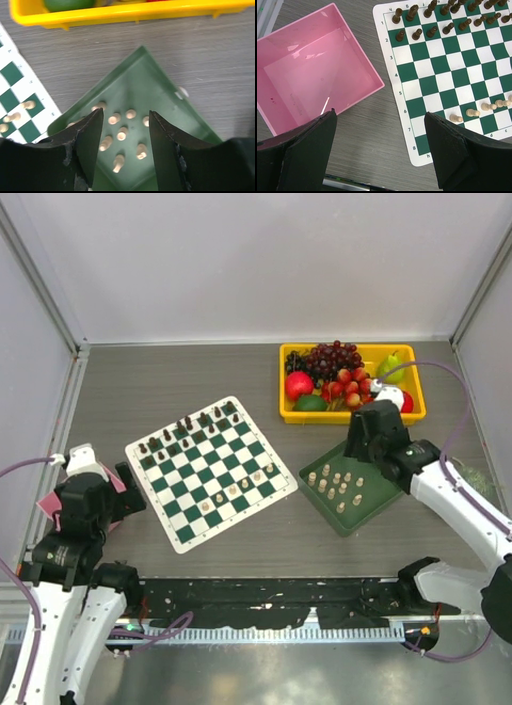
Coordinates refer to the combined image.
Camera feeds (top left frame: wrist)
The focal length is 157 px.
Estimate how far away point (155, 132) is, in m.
0.109
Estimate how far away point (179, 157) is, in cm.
6.1
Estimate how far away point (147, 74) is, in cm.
27.2
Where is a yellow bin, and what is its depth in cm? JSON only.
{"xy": [119, 14], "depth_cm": 22.4}
